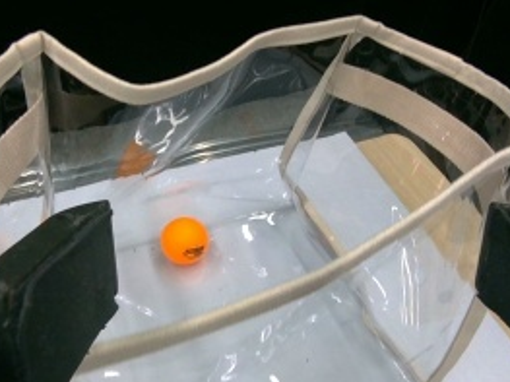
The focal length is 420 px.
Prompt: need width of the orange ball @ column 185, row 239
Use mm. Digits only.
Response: 39

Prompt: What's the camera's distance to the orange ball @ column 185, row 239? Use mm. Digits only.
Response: 353

